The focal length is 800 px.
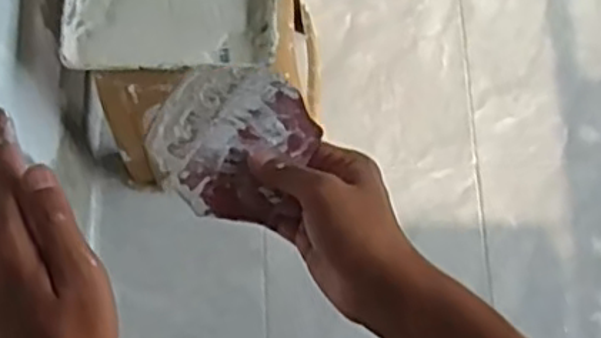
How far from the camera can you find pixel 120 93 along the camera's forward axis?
3.685 ft

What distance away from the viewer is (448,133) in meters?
1.479

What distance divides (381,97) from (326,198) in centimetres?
106.9

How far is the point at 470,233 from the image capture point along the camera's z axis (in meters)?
1.429

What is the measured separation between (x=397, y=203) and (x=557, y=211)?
28.6 centimetres

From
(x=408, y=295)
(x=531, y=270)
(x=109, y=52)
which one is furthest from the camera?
(x=531, y=270)

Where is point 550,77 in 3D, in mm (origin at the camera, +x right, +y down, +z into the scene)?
(467, -171, 1492)

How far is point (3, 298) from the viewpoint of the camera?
40.1 centimetres

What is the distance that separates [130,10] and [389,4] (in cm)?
64.9

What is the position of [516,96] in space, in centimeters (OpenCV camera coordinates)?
(40.3, -13.6, 149.0)

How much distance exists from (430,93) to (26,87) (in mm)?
738

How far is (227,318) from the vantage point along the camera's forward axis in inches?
56.74

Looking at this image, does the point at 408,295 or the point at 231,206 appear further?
the point at 231,206

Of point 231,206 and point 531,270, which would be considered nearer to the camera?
point 231,206

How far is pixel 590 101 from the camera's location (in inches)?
58.52

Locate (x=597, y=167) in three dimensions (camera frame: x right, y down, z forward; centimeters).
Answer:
(53.9, -0.3, 145.4)

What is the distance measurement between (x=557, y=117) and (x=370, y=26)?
1.274 ft

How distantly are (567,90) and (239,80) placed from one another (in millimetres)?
1118

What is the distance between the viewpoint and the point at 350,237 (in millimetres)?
447

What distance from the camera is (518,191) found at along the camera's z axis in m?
1.448

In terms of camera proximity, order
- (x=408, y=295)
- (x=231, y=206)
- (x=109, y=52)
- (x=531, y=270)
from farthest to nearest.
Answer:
1. (x=531, y=270)
2. (x=109, y=52)
3. (x=231, y=206)
4. (x=408, y=295)

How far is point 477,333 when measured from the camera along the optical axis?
0.423 m
